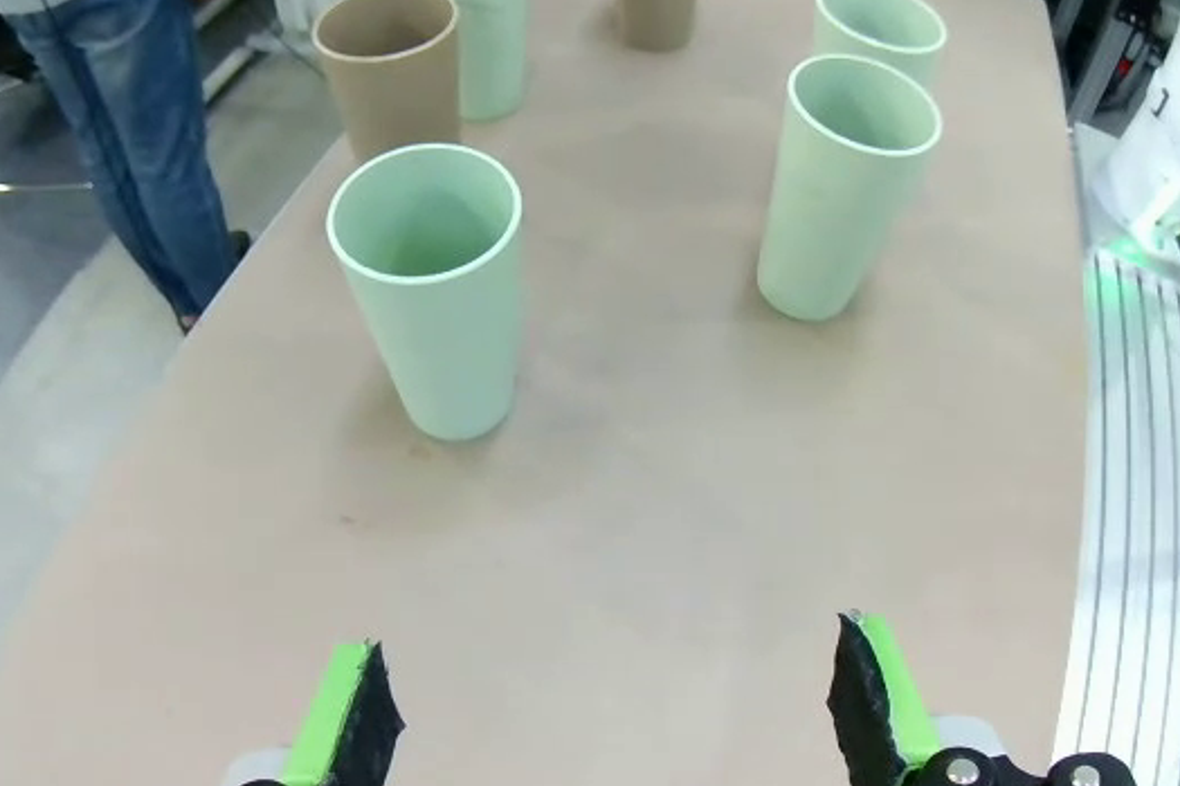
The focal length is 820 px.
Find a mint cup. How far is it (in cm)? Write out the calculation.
Location: (423, 223)
Edges: (351, 291), (520, 291)
Size in pixels = 520 - 351 = 169 px
Actual size: about 8.2 cm
Depth = focal length * actual size / size in pixels = 820 * 8.2 / 169 = 39.8 cm
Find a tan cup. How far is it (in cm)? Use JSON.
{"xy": [414, 90], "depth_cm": 45.5}
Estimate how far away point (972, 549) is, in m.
0.431
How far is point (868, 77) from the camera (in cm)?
42.2
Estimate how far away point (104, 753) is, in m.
0.382
